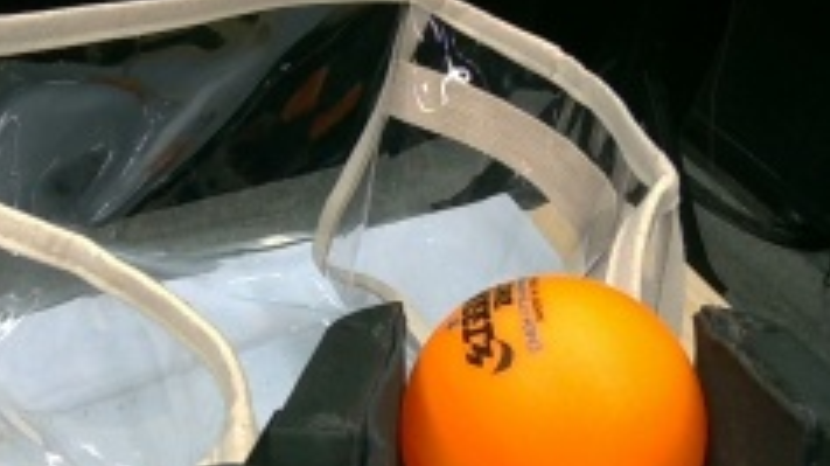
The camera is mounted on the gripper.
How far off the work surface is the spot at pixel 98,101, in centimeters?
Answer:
16.4 centimeters.
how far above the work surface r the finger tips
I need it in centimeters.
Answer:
23.6 centimeters.
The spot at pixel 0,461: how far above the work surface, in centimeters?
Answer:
0.0 centimeters.
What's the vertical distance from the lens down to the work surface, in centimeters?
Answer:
31.9 centimeters.
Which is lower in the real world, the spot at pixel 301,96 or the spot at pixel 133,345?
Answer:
The spot at pixel 133,345.
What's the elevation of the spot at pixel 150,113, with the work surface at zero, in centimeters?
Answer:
15.4 centimeters.
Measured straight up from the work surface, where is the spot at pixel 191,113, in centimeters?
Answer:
14.9 centimeters.
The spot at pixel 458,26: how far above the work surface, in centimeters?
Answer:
17.5 centimeters.
